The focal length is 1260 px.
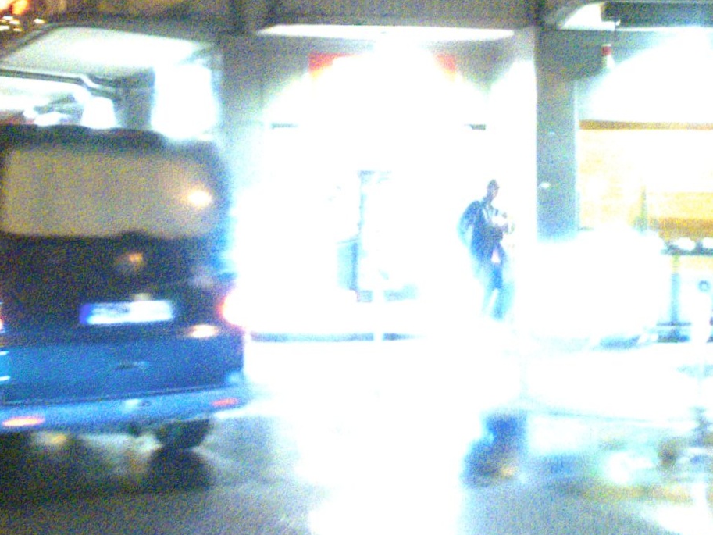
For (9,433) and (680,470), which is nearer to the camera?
(9,433)

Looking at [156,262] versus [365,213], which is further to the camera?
[365,213]

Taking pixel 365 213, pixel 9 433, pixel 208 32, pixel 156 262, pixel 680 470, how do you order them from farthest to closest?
pixel 365 213 > pixel 208 32 > pixel 680 470 > pixel 156 262 > pixel 9 433

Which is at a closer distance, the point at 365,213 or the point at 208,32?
the point at 208,32

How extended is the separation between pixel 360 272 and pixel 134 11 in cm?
466

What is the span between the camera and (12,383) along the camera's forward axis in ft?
21.9

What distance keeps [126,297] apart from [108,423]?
0.65m

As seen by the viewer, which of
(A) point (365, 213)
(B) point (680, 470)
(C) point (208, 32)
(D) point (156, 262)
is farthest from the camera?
(A) point (365, 213)

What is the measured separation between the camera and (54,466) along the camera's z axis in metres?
6.81

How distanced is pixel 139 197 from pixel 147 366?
917 millimetres

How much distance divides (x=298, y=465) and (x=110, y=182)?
877cm

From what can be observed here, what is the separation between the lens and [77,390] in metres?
6.93

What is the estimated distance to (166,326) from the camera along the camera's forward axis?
7182 millimetres

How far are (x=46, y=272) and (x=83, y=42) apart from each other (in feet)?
32.2

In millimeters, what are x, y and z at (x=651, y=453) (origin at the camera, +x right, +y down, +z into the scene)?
(3243, 1956, 13770)

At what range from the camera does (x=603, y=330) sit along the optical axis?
13860 mm

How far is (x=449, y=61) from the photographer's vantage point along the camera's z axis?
15.5m

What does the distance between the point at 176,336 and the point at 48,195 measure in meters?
1.01

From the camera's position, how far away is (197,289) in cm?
722

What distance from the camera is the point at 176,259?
7.18 meters

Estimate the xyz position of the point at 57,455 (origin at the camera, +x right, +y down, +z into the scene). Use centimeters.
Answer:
(-152, 92, 670)

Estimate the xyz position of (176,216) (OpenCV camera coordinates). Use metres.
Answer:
(-1.01, -0.28, 7.24)

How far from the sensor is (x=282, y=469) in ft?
50.7
